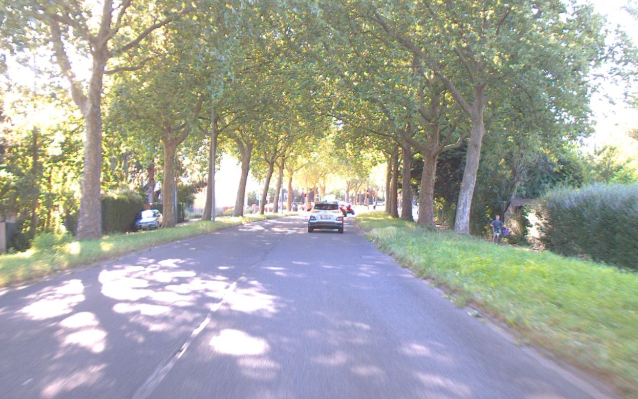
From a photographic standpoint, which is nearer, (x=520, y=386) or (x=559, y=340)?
(x=520, y=386)

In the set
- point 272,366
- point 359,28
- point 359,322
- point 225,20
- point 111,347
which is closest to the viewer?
point 272,366

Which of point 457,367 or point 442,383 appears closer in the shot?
point 442,383

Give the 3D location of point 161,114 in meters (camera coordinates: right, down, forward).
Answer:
(-7.52, -3.82, 39.25)

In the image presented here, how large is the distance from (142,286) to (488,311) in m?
6.29

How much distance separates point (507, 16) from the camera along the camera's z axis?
34901mm

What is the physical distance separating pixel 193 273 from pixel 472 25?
2305cm

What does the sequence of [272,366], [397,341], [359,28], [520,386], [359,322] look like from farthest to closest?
[359,28] → [359,322] → [397,341] → [272,366] → [520,386]

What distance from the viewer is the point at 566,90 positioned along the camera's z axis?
31327mm

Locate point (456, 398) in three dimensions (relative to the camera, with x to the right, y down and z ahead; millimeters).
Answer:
(1077, 1482, 6483)

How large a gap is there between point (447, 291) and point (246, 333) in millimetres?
6097

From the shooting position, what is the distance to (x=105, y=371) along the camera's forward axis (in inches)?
291

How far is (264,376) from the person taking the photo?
725cm

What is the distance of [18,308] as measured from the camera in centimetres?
1151

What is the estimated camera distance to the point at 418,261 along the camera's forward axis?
19658mm

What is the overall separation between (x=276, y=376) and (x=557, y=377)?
248cm

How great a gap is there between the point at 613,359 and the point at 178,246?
70.2 feet

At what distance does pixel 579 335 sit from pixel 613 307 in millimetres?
1550

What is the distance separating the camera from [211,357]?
8.09 metres

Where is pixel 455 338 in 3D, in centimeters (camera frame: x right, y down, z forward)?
(155, 150, 939)

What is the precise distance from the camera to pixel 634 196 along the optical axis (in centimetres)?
2810

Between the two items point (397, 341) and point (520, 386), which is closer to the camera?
point (520, 386)

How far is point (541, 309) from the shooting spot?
10.7 m
